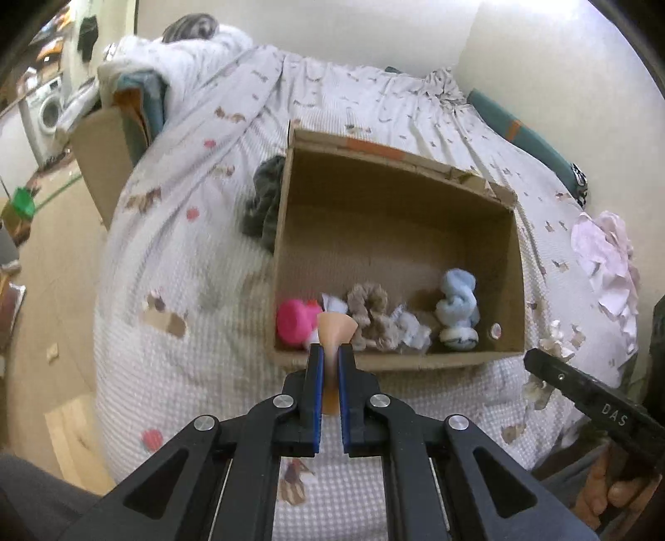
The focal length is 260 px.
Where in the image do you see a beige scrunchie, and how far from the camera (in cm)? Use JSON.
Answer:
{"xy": [370, 308], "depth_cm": 30.0}

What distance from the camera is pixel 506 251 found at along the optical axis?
27.6 cm

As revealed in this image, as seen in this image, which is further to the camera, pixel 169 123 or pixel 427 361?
pixel 169 123

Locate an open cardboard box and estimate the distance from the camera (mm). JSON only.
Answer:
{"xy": [399, 175], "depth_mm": 238}

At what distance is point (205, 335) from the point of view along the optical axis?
0.241 metres

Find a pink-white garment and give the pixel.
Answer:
(607, 254)

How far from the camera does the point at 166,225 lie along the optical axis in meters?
0.310

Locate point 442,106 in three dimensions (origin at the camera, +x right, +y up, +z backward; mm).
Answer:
(631, 985, -1075)

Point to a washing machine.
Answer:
(42, 117)

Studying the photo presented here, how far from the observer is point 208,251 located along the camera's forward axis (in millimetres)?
306

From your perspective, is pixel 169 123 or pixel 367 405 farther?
pixel 169 123

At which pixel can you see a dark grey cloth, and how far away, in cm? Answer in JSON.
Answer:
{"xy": [262, 204], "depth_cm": 31.4}

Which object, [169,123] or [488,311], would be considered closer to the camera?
[488,311]

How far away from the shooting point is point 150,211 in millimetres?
322

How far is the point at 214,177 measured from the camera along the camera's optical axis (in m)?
0.384

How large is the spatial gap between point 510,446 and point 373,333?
25.9cm

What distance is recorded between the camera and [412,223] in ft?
1.117

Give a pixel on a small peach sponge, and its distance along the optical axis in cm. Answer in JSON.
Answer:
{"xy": [335, 329], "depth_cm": 12.9}

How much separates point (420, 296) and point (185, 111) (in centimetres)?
57.5

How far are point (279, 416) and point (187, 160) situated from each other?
1.512 feet

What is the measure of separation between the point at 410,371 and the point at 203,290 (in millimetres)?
256

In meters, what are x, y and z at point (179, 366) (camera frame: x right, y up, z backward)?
(-0.155, -0.086, -0.222)

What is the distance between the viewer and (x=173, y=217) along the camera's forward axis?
1.051 ft
